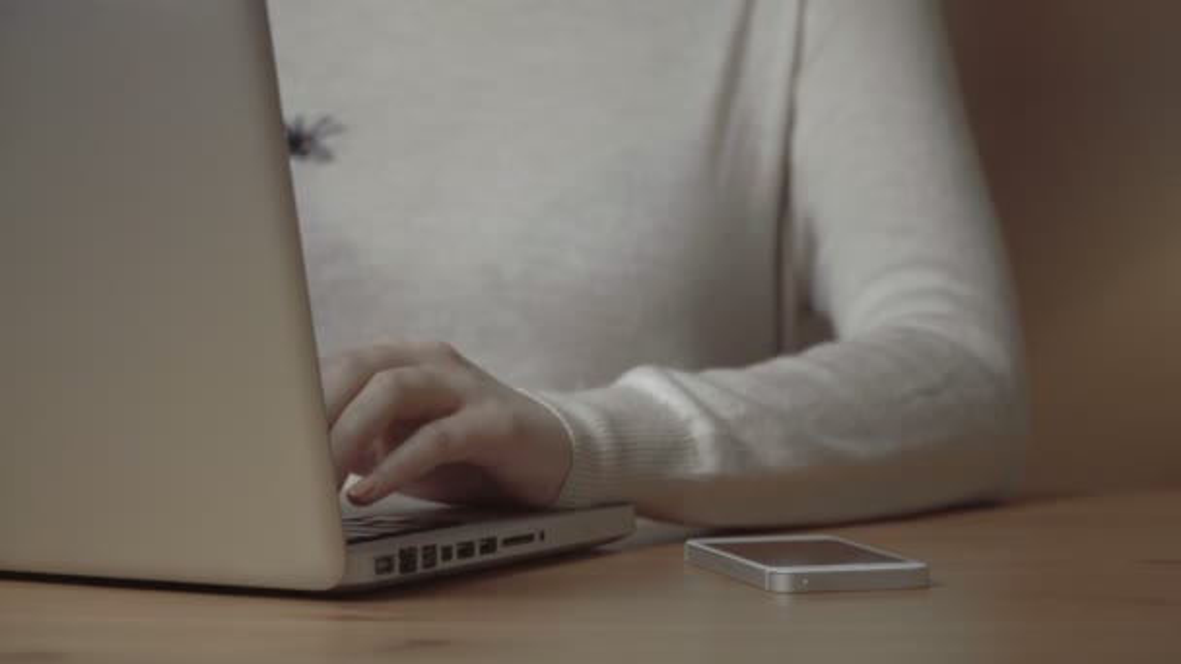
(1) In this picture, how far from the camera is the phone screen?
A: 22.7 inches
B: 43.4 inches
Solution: B
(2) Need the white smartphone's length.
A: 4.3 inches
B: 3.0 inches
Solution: A
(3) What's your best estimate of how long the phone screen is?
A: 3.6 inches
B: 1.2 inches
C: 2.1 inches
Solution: A
